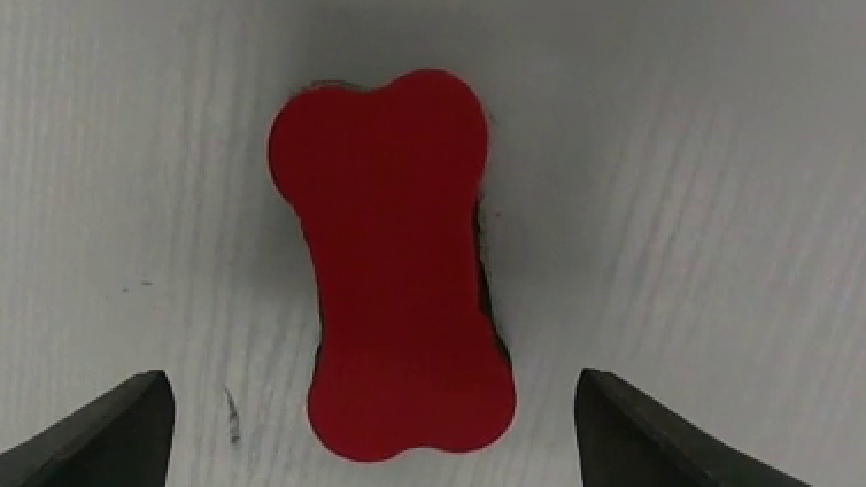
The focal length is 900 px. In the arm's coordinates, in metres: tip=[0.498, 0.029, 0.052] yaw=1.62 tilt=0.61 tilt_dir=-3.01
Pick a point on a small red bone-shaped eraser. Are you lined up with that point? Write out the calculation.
Small red bone-shaped eraser: at (396, 263)
Spot straight below the gripper: (377, 353)
Error right in the picture ≈ 0.004 m
Error up in the picture ≈ 0.018 m
Picture right, in the arm's axes = (cos(yaw), sin(yaw)) = (cos(1.62), sin(1.62)) = (-0.049, 0.999)
Picture up, in the arm's axes = (-sin(yaw), cos(yaw)) = (-0.999, -0.049)
Move = error right × picture right + error up × picture up = 0.004 × (-0.049, 0.999) + 0.018 × (-0.999, -0.049) = (-0.018, 0.003) m
New position = tip + move = (0.498, 0.029) + (-0.018, 0.003) = (0.480, 0.032) m
Distance to move = √((-0.018)² + 0.003²) = 0.018 m
Lined up (within 0.02 m)? 0.018 < 0.02, so yes
